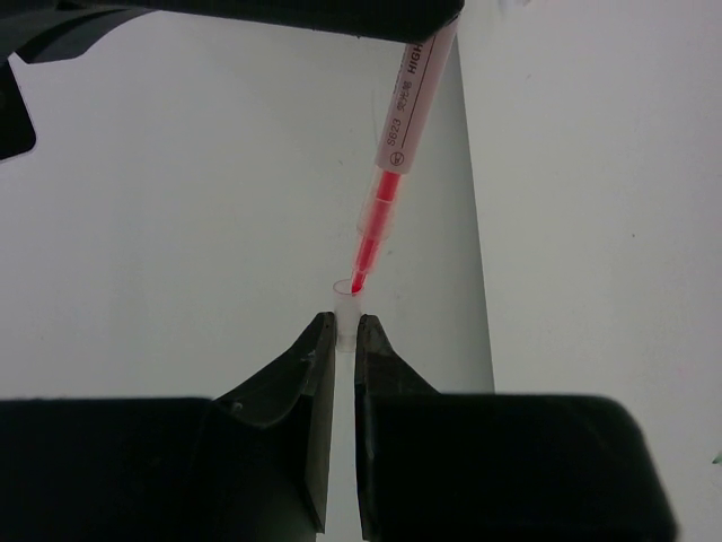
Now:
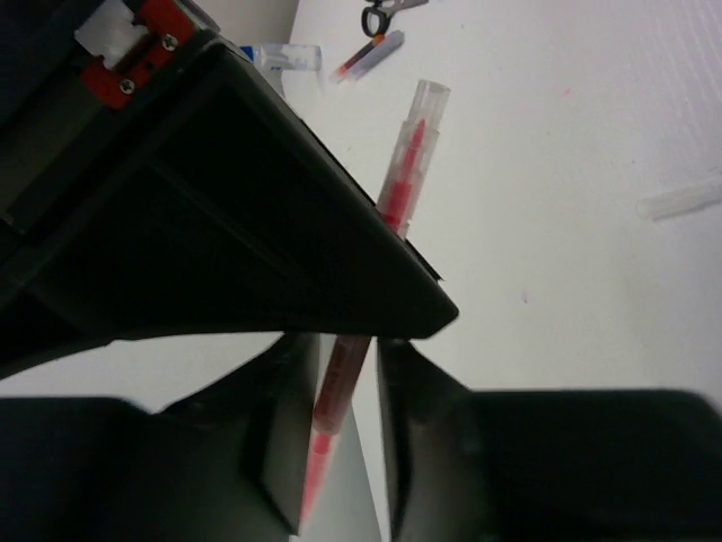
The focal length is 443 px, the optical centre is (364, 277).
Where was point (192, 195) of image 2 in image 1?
out of view
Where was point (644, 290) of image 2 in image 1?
out of view
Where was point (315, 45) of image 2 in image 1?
out of view
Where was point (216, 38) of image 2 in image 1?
moved
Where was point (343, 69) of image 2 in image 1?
out of view
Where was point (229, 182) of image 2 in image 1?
out of view
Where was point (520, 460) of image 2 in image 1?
on the gripper
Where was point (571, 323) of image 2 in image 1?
out of view
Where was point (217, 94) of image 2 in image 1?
out of view
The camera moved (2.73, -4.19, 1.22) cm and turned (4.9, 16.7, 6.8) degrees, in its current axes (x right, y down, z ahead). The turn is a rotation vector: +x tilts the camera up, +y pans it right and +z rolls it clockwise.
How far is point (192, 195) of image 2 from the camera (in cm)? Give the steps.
Same point in image 1: out of view, so can't triangulate
Estimated depth ~ 8.8 cm
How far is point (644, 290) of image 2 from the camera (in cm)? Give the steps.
Same point in image 1: out of view, so can't triangulate
Estimated depth ~ 21.8 cm
